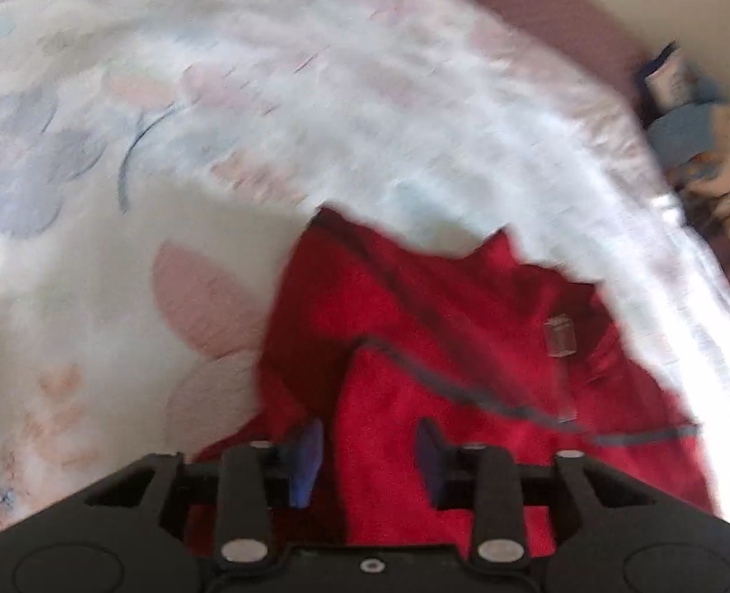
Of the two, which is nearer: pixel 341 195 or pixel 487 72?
pixel 341 195

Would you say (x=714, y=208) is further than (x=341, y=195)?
Yes

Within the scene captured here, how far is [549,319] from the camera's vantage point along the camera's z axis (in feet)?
1.140

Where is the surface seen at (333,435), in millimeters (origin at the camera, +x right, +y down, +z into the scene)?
(-13, 56, 170)

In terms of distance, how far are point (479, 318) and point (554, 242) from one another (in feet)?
0.763

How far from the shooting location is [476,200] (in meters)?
0.442

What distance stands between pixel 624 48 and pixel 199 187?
76.05 inches

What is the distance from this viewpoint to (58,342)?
0.522ft

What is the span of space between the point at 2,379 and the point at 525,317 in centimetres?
33.7

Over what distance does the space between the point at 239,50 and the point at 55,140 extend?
1.006 ft

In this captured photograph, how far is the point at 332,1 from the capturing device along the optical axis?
982mm

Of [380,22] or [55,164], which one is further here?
[380,22]

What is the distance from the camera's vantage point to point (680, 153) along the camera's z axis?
1351 millimetres

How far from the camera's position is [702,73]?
53.37 inches

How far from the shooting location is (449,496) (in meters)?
0.093

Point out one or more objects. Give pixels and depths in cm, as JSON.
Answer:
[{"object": "small red garment", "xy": [420, 348], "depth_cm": 23.4}, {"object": "floral bedspread", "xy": [127, 143], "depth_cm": 27.1}]

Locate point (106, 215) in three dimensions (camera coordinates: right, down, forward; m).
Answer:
(-0.152, -0.049, 0.223)

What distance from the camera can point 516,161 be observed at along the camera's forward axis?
61.3 centimetres
